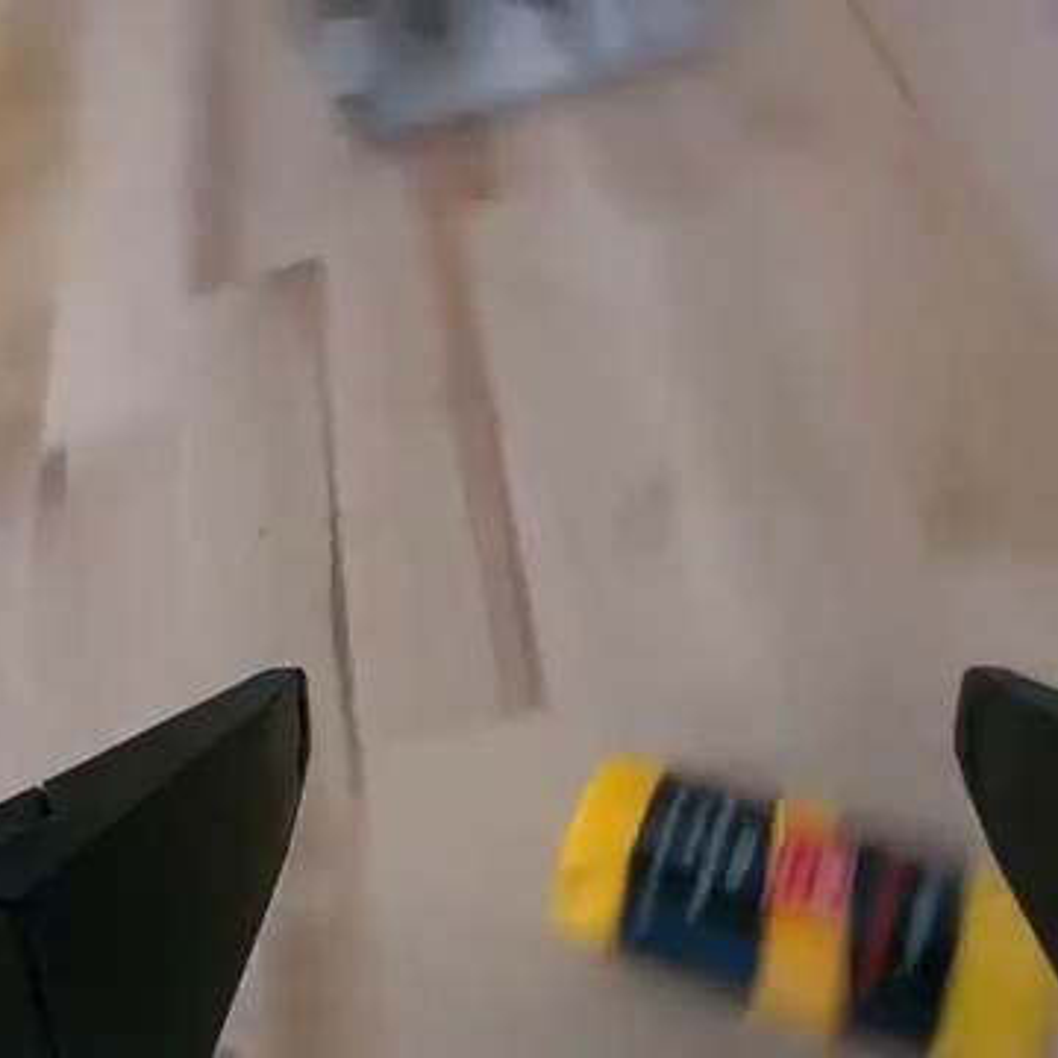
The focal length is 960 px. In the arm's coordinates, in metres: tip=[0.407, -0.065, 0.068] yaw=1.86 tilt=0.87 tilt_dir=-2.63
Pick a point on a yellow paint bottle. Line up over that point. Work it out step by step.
Yellow paint bottle: at (871, 938)
Where the gripper would land: (696, 806)
Offset right in the picture ≈ 0.024 m
Offset up in the picture ≈ -0.021 m
Picture right, in the arm's axes = (cos(yaw), sin(yaw)) = (cos(1.86), sin(1.86)) = (-0.285, 0.958)
Picture up, in the arm's axes = (-sin(yaw), cos(yaw)) = (-0.958, -0.285)
Move = offset right · picture right + offset up · picture up = 0.024 · (-0.285, 0.958) + (-0.021) · (-0.958, -0.285) = (0.013, 0.029) m
Goal = tip + move = (0.407, -0.065) + (0.013, 0.029) = (0.420, -0.036) m
Length of the move = √(0.013² + 0.029²) = 0.032 m
Lined up to begin with (within 0.02 m)? 0.032 ≥ 0.02, so no
